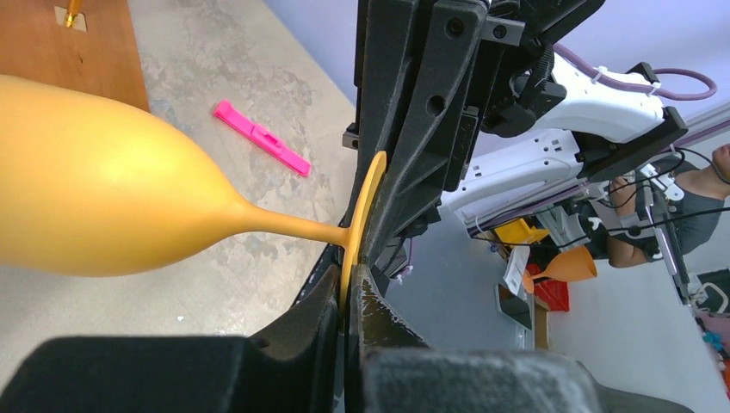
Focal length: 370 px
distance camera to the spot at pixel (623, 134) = 39.7cm
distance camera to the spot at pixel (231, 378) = 3.3cm
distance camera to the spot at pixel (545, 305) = 278.7cm
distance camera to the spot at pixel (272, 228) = 15.4cm
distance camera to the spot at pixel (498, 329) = 79.8cm
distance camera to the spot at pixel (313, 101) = 66.9cm
